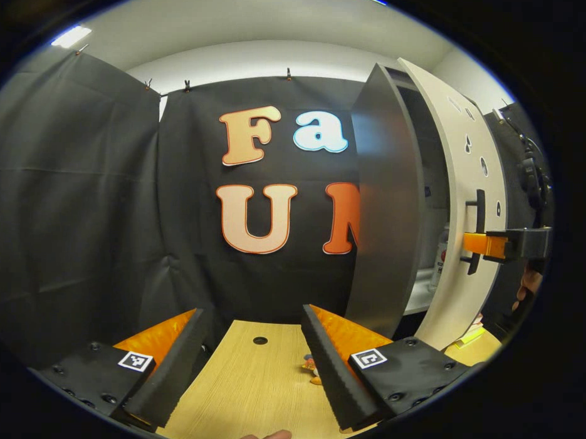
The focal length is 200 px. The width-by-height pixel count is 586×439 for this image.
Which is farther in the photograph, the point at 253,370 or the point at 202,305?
the point at 202,305

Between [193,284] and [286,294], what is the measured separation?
451mm

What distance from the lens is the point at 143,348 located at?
0.208 ft

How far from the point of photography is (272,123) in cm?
85.7

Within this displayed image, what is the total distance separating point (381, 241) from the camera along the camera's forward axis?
49.8cm

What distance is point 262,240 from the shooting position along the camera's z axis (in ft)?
2.795

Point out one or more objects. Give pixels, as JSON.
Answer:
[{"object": "bottle", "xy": [440, 254]}]

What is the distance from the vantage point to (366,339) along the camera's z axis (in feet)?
0.308

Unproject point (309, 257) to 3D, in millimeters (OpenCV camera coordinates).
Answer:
(77, 184, 856)

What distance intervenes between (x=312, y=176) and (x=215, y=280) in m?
0.714

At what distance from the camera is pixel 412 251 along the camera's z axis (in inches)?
13.69

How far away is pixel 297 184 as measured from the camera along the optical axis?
85.3 cm

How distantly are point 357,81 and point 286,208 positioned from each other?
99.7cm

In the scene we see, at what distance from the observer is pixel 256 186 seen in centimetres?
85.0

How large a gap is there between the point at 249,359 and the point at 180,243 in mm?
655

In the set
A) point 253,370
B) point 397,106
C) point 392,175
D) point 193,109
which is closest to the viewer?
point 397,106

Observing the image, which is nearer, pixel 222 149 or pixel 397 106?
pixel 397 106

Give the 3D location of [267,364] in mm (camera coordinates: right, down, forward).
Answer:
(-53, 578, 526)
